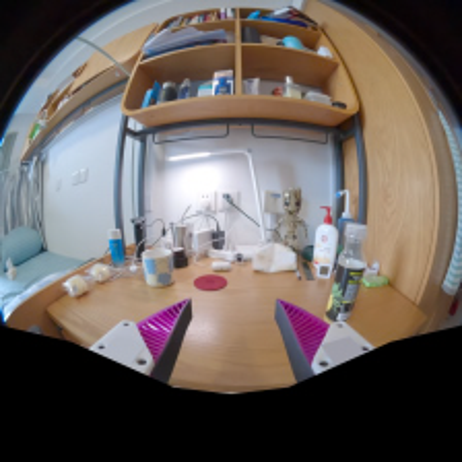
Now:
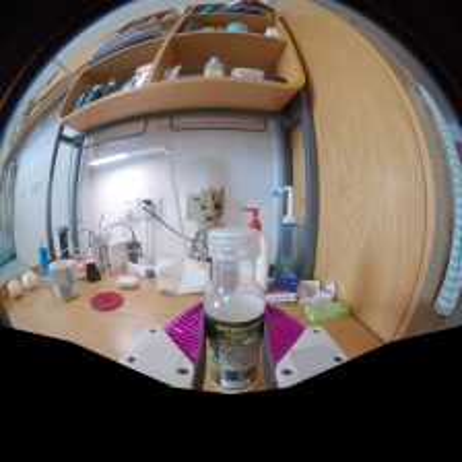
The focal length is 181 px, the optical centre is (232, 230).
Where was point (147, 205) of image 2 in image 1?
[227, 198]
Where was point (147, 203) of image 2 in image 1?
[227, 197]
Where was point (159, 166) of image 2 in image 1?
[235, 165]
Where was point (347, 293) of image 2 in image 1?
[387, 270]
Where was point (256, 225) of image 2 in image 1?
[329, 220]
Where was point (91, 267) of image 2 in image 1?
[180, 254]
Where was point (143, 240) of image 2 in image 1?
[220, 229]
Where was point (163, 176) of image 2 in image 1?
[240, 174]
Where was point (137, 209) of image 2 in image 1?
[214, 202]
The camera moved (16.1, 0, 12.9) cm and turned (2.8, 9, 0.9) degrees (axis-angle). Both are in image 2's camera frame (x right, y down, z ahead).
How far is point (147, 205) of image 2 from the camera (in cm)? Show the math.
Match in image 1: (227, 198)
Lens distortion: too large to triangulate
Depth: about 58.4 cm
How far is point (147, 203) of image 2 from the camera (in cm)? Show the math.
Match in image 1: (227, 197)
Lens distortion: too large to triangulate
Depth: about 58.1 cm
